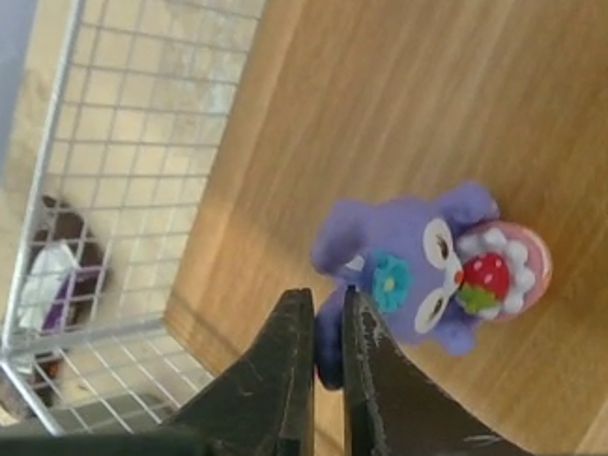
dist the purple bunny toy near (431, 262) to the point at (199, 275)? Tell me briefly.
Answer:
Estimated: 15.5cm.
Ranking the purple bunny toy near (431, 262) and the point at (375, 105) by distance from the camera, which comes out farther? Answer in a sentence.
Answer:
The point at (375, 105) is further away.
In terms of distance from the camera, does the point at (38, 116) exceed the point at (103, 427)? Answer yes or no.
Answer:
yes
How far away from the viewer does the point at (221, 55) sit? Tell me briefly.
Answer:
About 30.4cm from the camera.
If you measured straight from the point at (375, 105) to the point at (290, 275) with a ruler, what would you get? Answer in a sentence.
Answer:
It comes to 7.0cm.
depth of the point at (524, 172)
Tell me briefly.
Answer:
Approximately 20.5cm.
I need to know: is the point at (290, 275) over 40cm from the camera? Answer yes or no.
Answer:
no
